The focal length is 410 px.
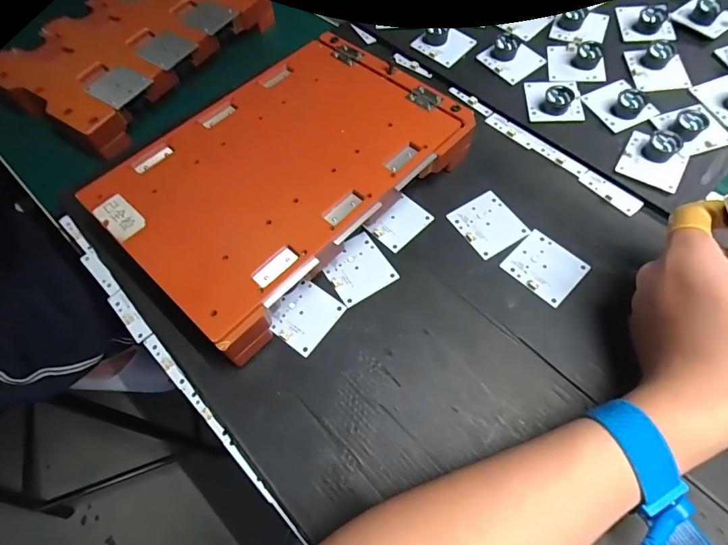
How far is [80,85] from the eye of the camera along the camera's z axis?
362 millimetres

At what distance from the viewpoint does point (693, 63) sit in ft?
1.16

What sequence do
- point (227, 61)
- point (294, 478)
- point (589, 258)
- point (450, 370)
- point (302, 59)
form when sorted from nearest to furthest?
point (294, 478), point (450, 370), point (589, 258), point (302, 59), point (227, 61)

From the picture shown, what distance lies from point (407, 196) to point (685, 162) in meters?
0.21

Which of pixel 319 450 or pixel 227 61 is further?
pixel 227 61

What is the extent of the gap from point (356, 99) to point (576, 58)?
20.6cm

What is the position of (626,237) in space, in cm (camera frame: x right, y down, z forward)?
(19.2, -2.5, 29.9)

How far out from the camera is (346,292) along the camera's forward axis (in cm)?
28.7

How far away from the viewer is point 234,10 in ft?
1.34

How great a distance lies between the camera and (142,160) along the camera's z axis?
0.963 feet

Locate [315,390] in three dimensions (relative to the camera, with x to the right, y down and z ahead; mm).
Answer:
(-31, 75, 260)

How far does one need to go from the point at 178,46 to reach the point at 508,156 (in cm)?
32.1

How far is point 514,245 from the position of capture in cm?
30.0

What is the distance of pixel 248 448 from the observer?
247mm

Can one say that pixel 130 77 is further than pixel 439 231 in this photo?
Yes

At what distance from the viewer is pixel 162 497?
2.877 feet

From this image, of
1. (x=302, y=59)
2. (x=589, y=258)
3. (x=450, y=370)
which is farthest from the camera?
(x=302, y=59)

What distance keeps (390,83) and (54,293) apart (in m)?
0.40

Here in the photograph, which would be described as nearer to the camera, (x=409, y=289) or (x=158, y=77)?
(x=409, y=289)

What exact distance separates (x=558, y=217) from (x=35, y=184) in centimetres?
43.7

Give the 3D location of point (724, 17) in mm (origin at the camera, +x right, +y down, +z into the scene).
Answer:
(322, -227, 364)

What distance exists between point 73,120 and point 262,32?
8.51 inches

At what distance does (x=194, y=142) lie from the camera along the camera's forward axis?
299mm
